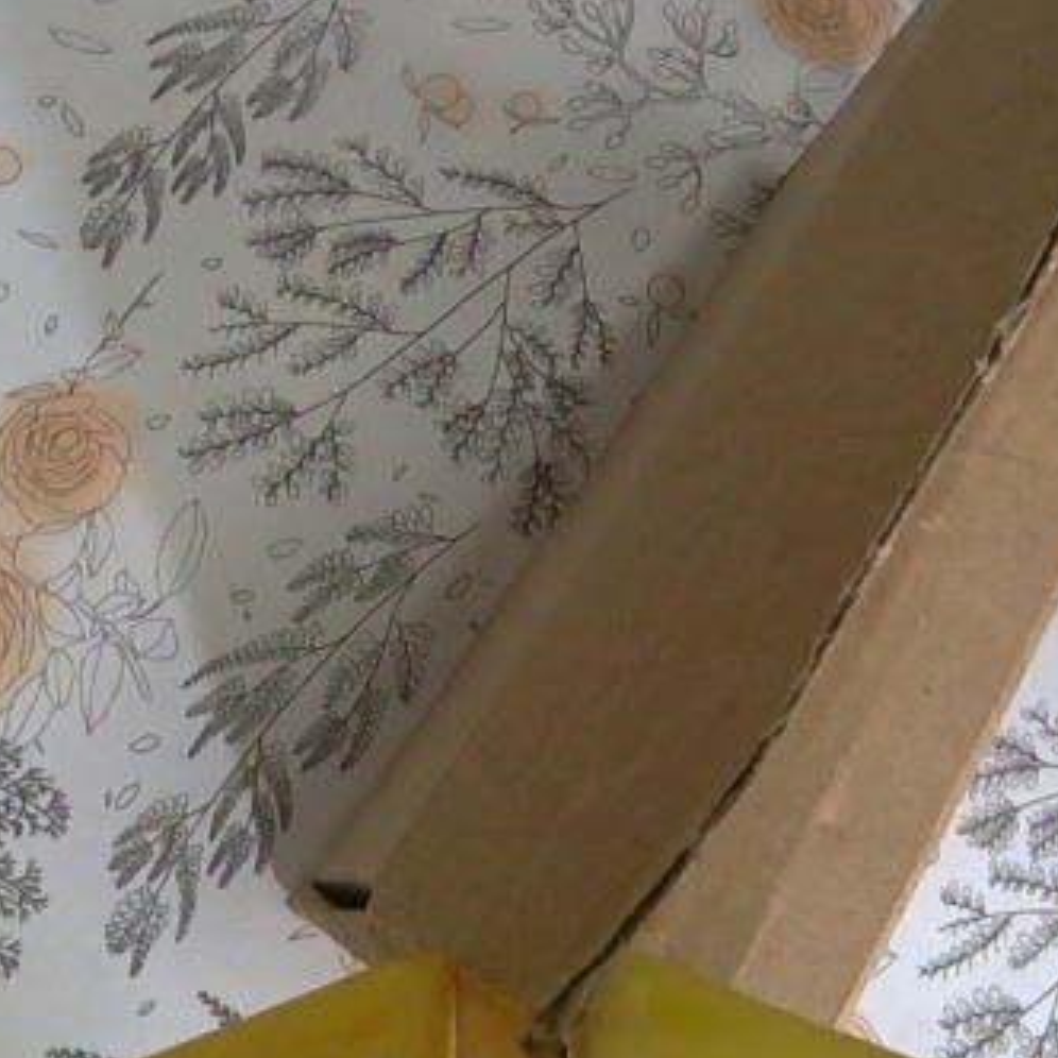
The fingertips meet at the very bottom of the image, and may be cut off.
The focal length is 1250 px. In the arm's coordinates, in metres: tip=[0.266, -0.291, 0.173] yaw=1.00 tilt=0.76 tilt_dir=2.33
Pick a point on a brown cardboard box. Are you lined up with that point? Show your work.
Brown cardboard box: pixel (705, 740)
Spot straight below the gripper: (340, 954)
Offset right in the image: about 0.014 m
Offset up in the image: about 0.019 m
Image right, in the arm's axes = (cos(yaw), sin(yaw)) = (cos(1.00), sin(1.00)) = (0.540, 0.841)
Image up, in the arm's axes = (-sin(yaw), cos(yaw)) = (-0.841, 0.540)
Move = offset right * image right + offset up * image up = 0.014 * (0.540, 0.841) + 0.019 * (-0.841, 0.540) = (-0.008, 0.022) m
New position = tip + move = (0.266, -0.291) + (-0.008, 0.022) = (0.258, -0.269) m
Distance to move = sqrt((-0.008)^2 + 0.022^2) = 0.023 m
Lined up (within 0.02 m)? 0.023 >= 0.02, so no
